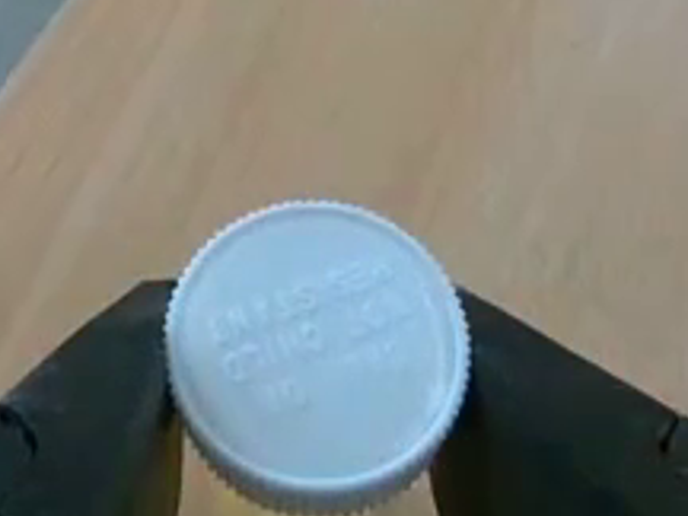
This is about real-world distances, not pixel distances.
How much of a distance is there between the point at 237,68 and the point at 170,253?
0.04m

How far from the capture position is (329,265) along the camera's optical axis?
9.3 cm

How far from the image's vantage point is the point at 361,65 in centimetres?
17.5

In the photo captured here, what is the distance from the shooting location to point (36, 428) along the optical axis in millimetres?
71

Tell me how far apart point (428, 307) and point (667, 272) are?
0.08m

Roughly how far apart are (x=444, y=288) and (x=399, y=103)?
84mm

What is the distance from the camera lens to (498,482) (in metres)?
0.09

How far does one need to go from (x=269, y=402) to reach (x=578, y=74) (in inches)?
4.23

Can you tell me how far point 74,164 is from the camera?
0.535 feet

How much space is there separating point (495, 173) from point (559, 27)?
3.3cm

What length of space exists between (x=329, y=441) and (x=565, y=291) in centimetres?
7.9

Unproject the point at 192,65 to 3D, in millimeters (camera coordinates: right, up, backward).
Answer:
(-26, 33, -174)

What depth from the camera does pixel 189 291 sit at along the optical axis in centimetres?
9.2

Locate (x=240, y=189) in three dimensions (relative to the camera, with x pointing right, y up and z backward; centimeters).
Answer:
(-1.7, 1.1, -16.2)

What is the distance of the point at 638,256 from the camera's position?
0.16 m

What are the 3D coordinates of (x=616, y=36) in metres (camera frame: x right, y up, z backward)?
(0.046, 0.038, -0.181)

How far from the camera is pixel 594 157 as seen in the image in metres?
0.17

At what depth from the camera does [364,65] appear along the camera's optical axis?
17.5 centimetres
